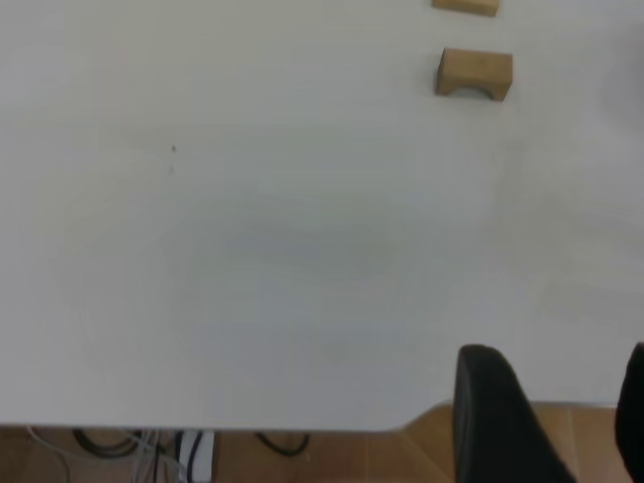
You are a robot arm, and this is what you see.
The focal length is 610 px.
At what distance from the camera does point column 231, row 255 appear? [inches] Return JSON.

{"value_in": 19.8}

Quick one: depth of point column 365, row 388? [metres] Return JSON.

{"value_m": 0.464}

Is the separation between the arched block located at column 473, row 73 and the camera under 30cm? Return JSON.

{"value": false}

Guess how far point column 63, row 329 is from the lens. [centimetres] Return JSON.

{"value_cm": 47.9}

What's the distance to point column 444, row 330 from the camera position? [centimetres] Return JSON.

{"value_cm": 48.1}

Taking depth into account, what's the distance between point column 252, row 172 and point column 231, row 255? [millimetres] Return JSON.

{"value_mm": 78}

